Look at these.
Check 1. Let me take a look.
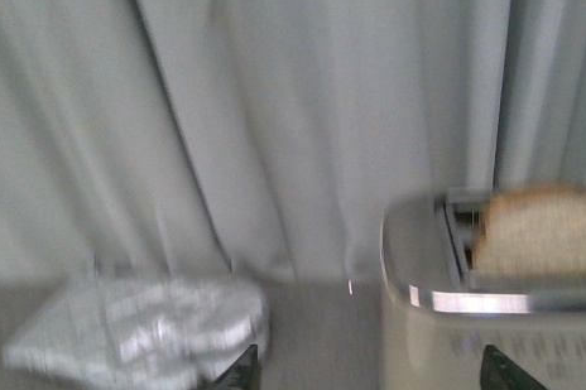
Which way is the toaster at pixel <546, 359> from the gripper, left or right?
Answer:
right
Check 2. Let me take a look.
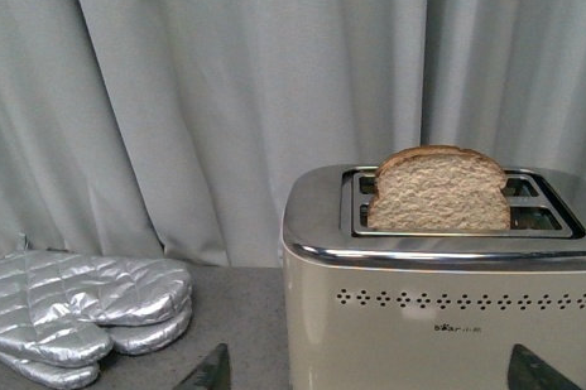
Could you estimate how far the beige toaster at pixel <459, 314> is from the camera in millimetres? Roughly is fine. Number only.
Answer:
340
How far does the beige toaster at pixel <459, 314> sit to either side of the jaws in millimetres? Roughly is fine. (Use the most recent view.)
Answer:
right by 86
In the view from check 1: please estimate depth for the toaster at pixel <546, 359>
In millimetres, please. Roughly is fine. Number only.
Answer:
335
